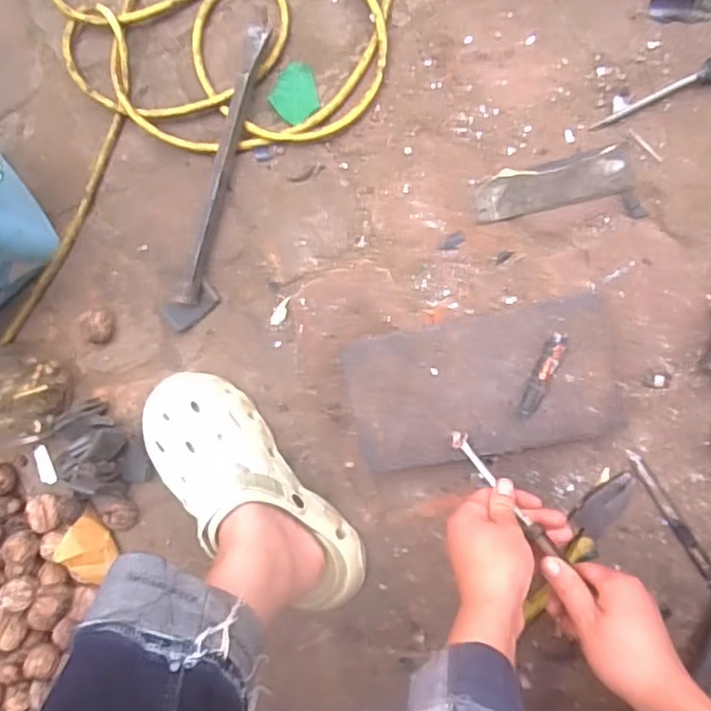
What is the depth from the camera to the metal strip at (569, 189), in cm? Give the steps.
Edges: (476, 190), (634, 184)
Physical size across the view ≈ 13.9 cm
Size in the image = √((634 - 476)² + (190 - 184)²) = 158 px
Focal length ≈ 630 px
Depth = focal length · physical size / size in the image = 630 · 13.9 / 158 = 55.4 cm
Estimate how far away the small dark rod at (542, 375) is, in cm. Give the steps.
Edges: (562, 334), (521, 418)
Physical size across the view ≈ 7.5 cm
Size in the image = √((562 - 521)² + (418 - 334)²) = 93 px
Depth = focal length · physical size / size in the image = 630 · 7.5 / 93 = 50.8 cm
